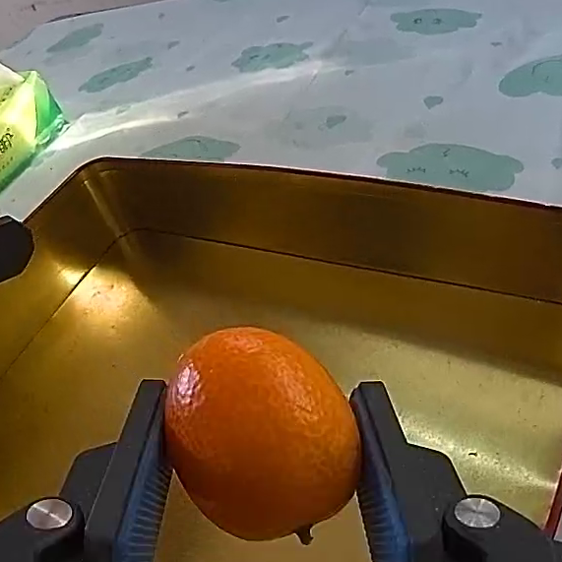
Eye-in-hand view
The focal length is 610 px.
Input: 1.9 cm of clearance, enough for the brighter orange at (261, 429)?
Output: nope
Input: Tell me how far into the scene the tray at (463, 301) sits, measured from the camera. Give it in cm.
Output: The tray at (463, 301) sits about 22.3 cm away.
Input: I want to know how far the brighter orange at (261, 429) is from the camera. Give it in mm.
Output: 97 mm, roughly.
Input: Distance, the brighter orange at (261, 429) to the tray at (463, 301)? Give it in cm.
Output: roughly 14.8 cm
